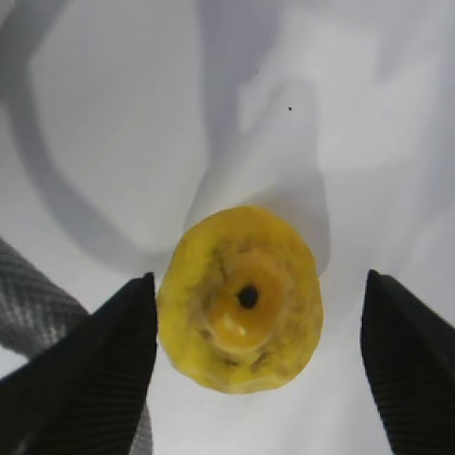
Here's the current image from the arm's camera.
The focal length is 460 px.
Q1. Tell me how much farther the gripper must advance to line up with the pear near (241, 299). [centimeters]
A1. 2.0 cm

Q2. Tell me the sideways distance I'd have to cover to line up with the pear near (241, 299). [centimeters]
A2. 0.5 cm to the left

